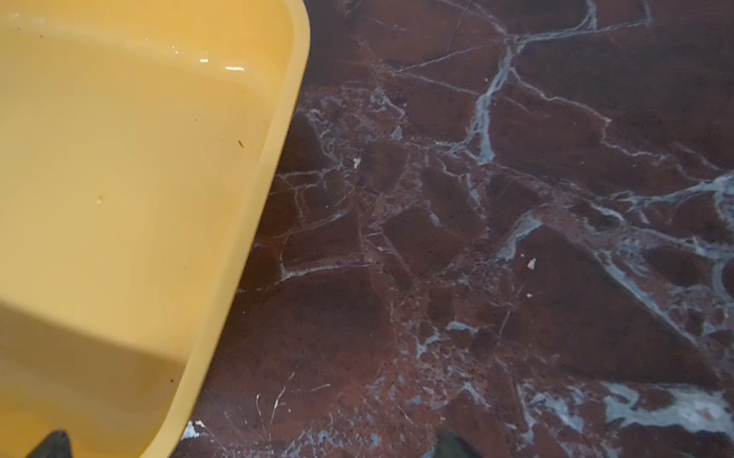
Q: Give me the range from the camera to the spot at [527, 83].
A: Around 29.2cm.
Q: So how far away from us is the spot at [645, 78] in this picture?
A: Roughly 30.0cm from the viewpoint.
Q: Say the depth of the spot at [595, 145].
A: 28.6cm, roughly.
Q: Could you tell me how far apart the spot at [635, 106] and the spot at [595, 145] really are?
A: The distance is about 3.3cm.
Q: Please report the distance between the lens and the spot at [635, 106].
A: About 29.4cm from the camera.
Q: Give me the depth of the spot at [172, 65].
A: That's 26.5cm.
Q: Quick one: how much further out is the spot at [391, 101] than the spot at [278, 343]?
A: Something like 4.4cm.
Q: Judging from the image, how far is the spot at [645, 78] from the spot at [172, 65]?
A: About 28.2cm, straight-line.
